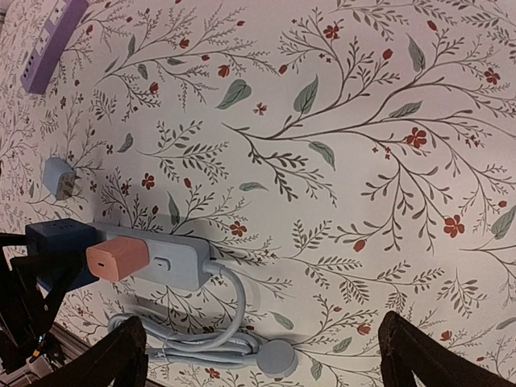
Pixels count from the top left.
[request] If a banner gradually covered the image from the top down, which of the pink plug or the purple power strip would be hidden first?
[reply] The purple power strip
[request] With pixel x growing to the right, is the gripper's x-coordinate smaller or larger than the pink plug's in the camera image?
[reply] Larger
